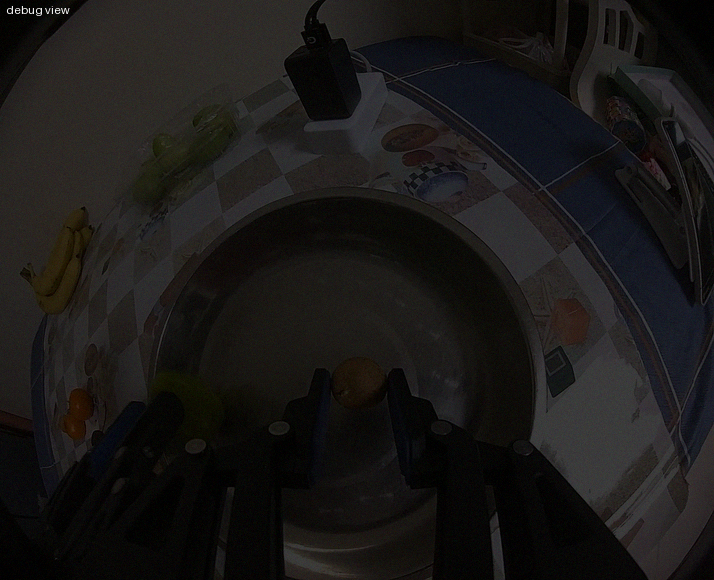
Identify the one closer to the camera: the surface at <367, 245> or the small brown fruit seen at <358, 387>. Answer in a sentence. Comparing how far the surface at <367, 245> and the small brown fruit seen at <358, 387> are from the camera, the nearer is the small brown fruit seen at <358, 387>.
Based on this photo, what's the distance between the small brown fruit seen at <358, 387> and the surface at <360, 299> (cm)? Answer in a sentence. Taking depth into account, the small brown fruit seen at <358, 387> and the surface at <360, 299> are 6.4 cm apart.
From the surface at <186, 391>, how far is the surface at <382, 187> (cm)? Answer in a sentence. Going straight from the surface at <186, 391> to the surface at <382, 187> covers 18.8 cm.
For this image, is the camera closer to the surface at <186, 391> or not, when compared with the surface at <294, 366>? Yes
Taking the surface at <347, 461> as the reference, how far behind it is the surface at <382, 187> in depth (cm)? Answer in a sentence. With the surface at <347, 461> set to zero depth, the surface at <382, 187> sits at 5.2 cm.
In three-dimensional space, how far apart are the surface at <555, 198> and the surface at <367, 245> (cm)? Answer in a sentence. From the surface at <555, 198> to the surface at <367, 245> it is 15.1 cm.
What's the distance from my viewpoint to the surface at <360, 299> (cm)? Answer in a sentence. Seen from the camera, the surface at <360, 299> lies at a depth of 16.4 cm.
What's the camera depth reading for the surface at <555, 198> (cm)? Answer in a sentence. The scene depth at the surface at <555, 198> is 15.5 cm.
